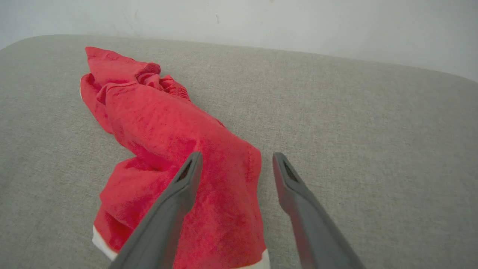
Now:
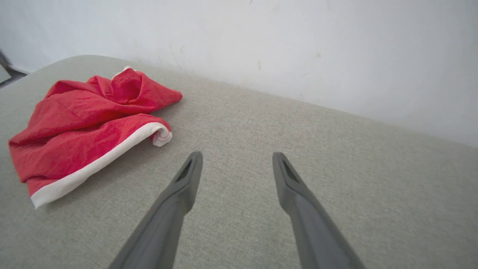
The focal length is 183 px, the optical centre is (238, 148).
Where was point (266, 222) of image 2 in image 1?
hidden
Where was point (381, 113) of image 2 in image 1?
[337, 49]
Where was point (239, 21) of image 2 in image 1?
out of view
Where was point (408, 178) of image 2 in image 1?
[354, 90]
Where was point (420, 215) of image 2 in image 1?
[364, 115]
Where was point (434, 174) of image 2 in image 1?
[378, 85]
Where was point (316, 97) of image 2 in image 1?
[277, 43]
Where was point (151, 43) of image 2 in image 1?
[102, 12]
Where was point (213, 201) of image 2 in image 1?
hidden
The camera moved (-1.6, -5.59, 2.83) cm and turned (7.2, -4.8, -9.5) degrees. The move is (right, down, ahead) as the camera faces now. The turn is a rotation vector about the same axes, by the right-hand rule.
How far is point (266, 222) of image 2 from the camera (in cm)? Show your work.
Match in image 1: hidden, so can't triangulate
Depth by eye ~ 17.1 cm
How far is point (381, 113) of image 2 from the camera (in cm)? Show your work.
Match in image 1: (337, 49)
Lens distortion: small
With the camera's turn undone = (337, 49) rotated by (-7.2, 4.8, 9.5) degrees = (365, 91)
Disparity in y = 91 - 113 = -22 px
Pixels from centre = 91 - 148 = -57 px
Depth = (focal length * move down - pixels from centre * move ahead) / disparity = (183 * (-5.59) - (-57) * 2.83) / (-22) = (-1022.97 - (-161.31)) / (-22) = -861.66 / (-22) = 39.2 cm
